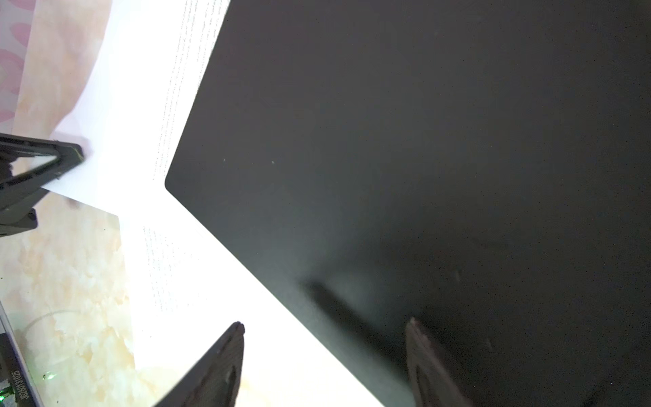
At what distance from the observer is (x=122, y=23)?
0.21 metres

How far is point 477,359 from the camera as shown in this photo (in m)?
0.09

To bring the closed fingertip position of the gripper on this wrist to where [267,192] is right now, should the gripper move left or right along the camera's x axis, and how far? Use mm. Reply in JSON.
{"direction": "left", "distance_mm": 30}

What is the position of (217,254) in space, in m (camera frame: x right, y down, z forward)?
(-0.068, 0.030, 0.147)

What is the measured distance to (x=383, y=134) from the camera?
0.338 feet

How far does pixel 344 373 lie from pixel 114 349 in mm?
218

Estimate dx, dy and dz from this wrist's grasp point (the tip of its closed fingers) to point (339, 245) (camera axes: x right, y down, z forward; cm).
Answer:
(0.9, -3.1, 1.6)

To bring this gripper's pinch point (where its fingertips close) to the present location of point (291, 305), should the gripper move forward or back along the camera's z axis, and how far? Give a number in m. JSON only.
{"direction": "forward", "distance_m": 0.027}

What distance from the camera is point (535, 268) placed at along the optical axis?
3.15 inches

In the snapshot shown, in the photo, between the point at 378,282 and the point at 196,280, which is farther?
the point at 196,280

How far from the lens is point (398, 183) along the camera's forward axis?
3.93 inches

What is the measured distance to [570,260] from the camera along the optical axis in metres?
0.08

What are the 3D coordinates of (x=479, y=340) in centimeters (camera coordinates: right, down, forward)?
(5.9, 4.8, 8.6)

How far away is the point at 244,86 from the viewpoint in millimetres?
139

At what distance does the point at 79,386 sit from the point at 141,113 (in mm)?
258

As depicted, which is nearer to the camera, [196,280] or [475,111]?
[475,111]

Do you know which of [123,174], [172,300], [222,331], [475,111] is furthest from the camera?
[123,174]

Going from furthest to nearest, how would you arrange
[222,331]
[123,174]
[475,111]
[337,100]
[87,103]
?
1. [87,103]
2. [123,174]
3. [222,331]
4. [337,100]
5. [475,111]

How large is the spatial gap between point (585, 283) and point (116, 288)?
0.30m

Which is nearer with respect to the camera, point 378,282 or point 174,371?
point 378,282

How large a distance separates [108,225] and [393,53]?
0.867ft

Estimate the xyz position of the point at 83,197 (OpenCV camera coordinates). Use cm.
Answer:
(-24.3, -0.6, 23.0)

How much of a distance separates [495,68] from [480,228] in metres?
0.06

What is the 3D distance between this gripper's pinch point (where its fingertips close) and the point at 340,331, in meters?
0.02

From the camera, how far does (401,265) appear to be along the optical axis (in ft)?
0.32

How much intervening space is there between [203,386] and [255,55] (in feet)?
0.49

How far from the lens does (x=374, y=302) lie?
103mm
